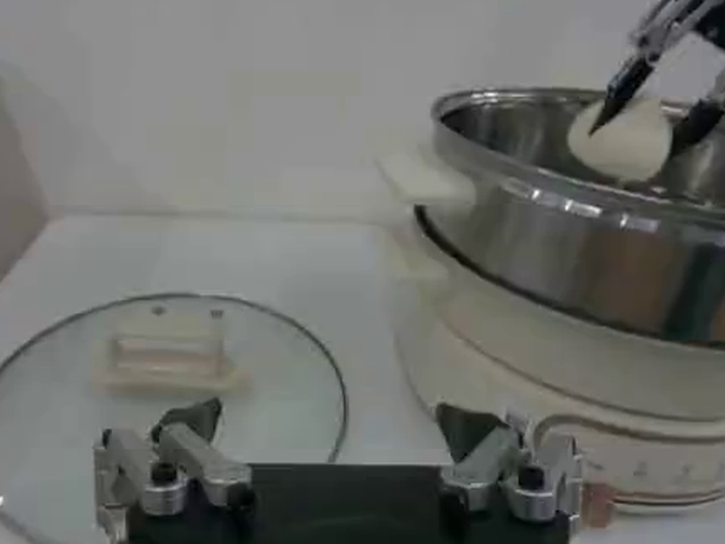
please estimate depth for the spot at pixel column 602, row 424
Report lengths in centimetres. About 35.2 centimetres from the camera.
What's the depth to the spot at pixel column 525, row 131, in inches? I'd say 20.0 inches.
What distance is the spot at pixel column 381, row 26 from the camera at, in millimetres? 631 millimetres from the camera.
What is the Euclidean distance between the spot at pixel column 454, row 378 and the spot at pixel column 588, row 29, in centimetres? About 47.1 centimetres, straight-line.
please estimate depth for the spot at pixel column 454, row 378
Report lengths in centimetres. The spot at pixel column 454, row 378 sits about 41.0 centimetres away.
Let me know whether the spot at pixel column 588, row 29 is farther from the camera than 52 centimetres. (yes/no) yes
